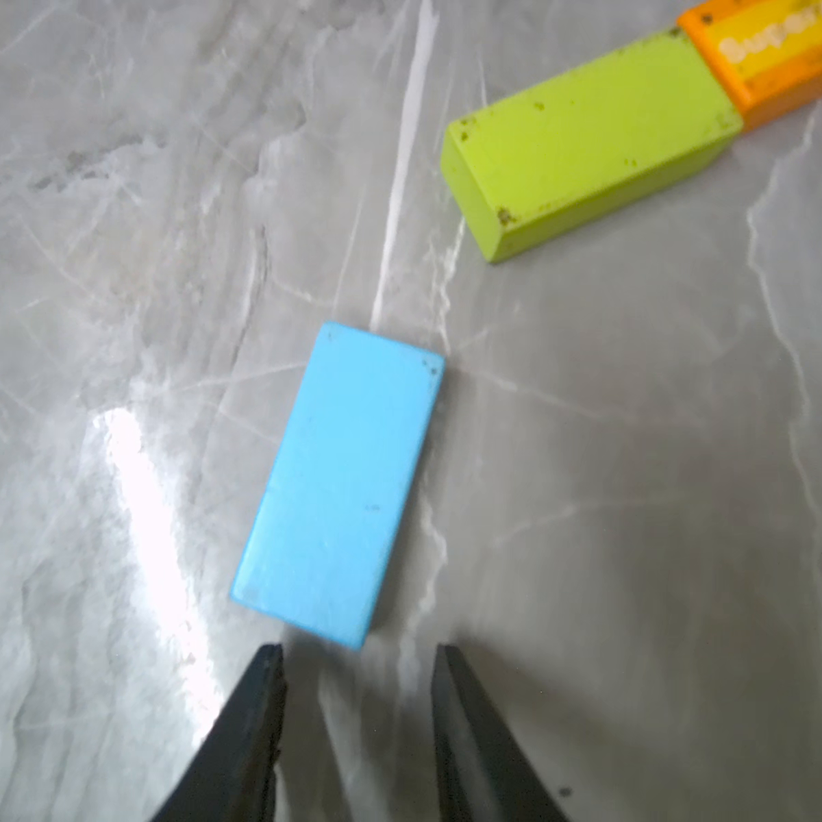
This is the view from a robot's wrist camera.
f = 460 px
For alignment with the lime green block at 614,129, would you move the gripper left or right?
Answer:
The answer is right.
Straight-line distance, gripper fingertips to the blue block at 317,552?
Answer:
About 2.6 cm from the blue block at 317,552.
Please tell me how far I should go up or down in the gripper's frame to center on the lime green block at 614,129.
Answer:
It's 9.4 cm up in the gripper's frame.
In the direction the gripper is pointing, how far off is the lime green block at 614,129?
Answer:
Around 5.9 cm forward.
